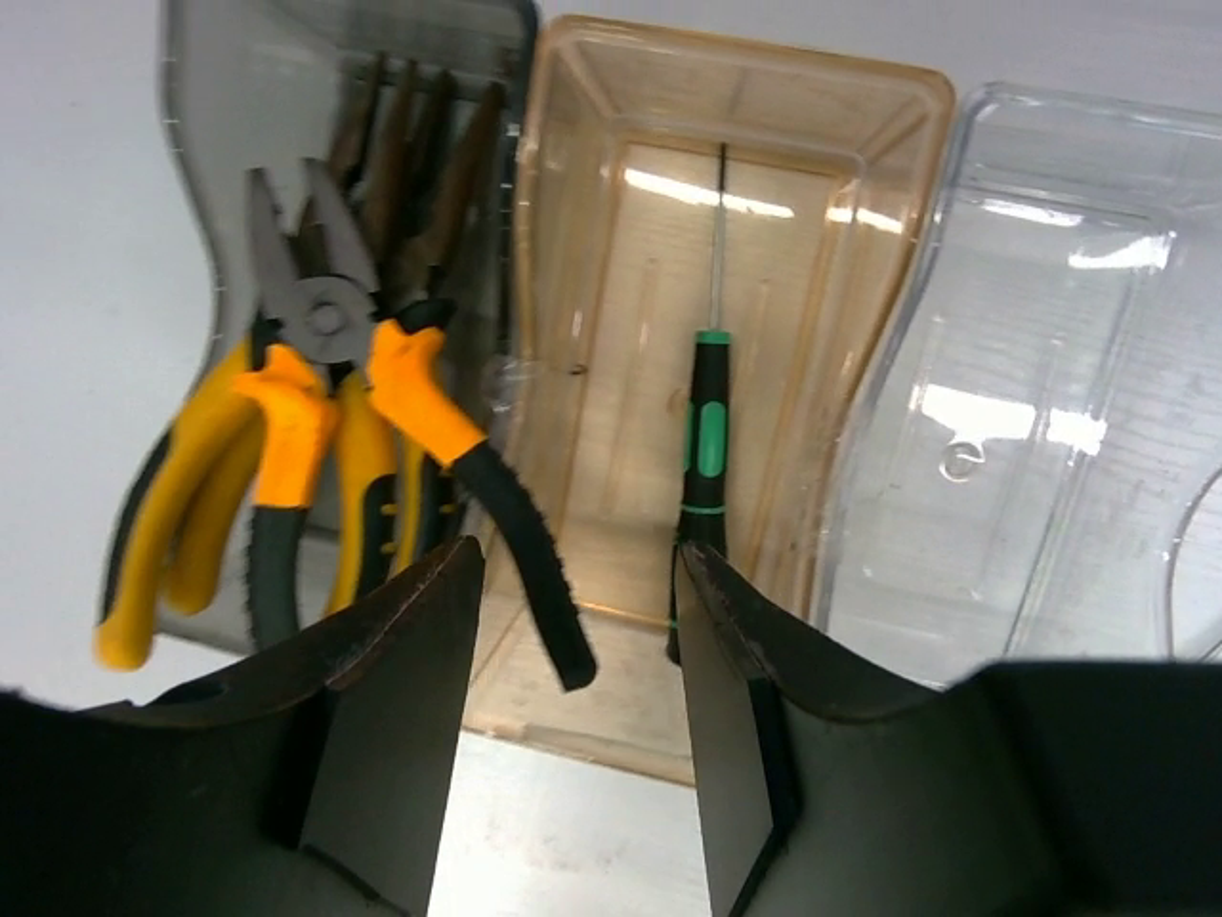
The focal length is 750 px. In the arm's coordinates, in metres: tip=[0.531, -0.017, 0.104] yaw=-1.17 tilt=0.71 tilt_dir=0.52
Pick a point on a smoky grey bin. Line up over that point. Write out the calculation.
Smoky grey bin: pixel (210, 115)
Spot straight below the gripper: (612, 479)
Error right in the image ≈ -0.122 m
Error up in the image ≈ 0.108 m
Image right, in the arm's axes = (cos(yaw), sin(yaw)) = (cos(-1.17), sin(-1.17)) = (0.390, -0.921)
Image up, in the arm's axes = (-sin(yaw), cos(yaw)) = (0.921, 0.390)
Move = error right × image right + error up × image up = -0.122 × (0.390, -0.921) + 0.108 × (0.921, 0.390) = (0.052, 0.154) m
New position = tip + move = (0.531, -0.017) + (0.052, 0.154) = (0.583, 0.137) m
Distance to move = √(0.052² + 0.154²) = 0.163 m
Lined up already (within 0.02 m)? 0.163 ≥ 0.02, so no
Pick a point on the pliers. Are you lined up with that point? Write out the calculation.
Pliers: pixel (316, 316)
Spot straight below the gripper: (612, 479)
Error right in the image ≈ -0.063 m
Error up in the image ≈ 0.048 m
Image right, in the arm's axes = (cos(yaw), sin(yaw)) = (cos(-1.17), sin(-1.17)) = (0.390, -0.921)
Image up, in the arm's axes = (-sin(yaw), cos(yaw)) = (0.921, 0.390)
Move = error right × image right + error up × image up = -0.063 × (0.390, -0.921) + 0.048 × (0.921, 0.390) = (0.020, 0.077) m
New position = tip + move = (0.531, -0.017) + (0.020, 0.077) = (0.551, 0.060) m
Distance to move = √(0.020² + 0.077²) = 0.080 m
Lined up (within 0.02 m)? 0.080 ≥ 0.02, so no
